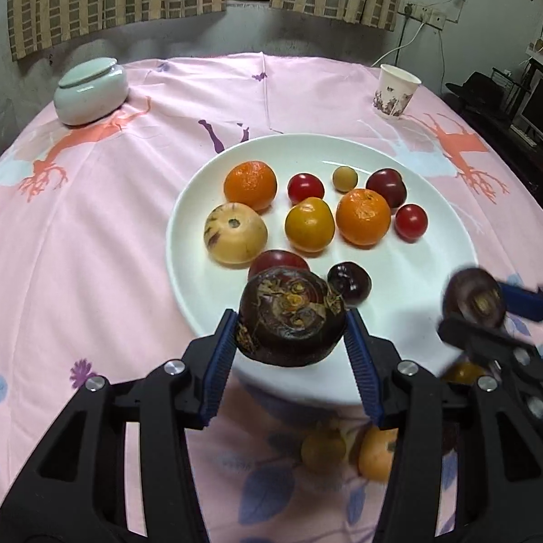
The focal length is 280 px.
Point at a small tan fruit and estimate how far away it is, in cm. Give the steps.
Location: (235, 233)
Endpoints: (211, 256), (255, 212)
Apparent size = √((255 - 211)² + (256 - 212)²) = 62 px
Actual size ≈ 4.4 cm
Depth = focal length × actual size / apparent size = 280 × 4.4 / 62 = 19.9 cm
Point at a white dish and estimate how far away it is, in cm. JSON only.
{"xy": [402, 311], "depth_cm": 19.9}
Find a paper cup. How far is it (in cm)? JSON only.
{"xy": [397, 84], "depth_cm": 35.9}
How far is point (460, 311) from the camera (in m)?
0.118
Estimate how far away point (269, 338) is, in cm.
10.3
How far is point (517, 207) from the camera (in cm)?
31.0
